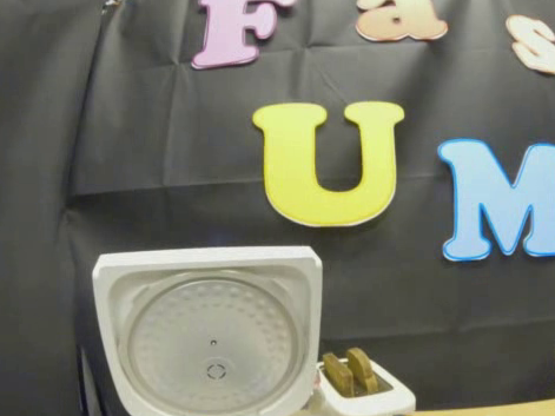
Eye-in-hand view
Measured point to point, the surface at (11, 215) and the surface at (66, 25) are 67.2 centimetres apart.
Seen from the camera, the surface at (217, 46) lies at a depth of 98.6 centimetres.
From where the picture was taken, the surface at (238, 334) is about 41.4 centimetres away.
Of the surface at (11, 215) and the surface at (66, 25), nearest the camera position is the surface at (11, 215).
The camera sees the surface at (423, 119) at a depth of 86.4 centimetres.
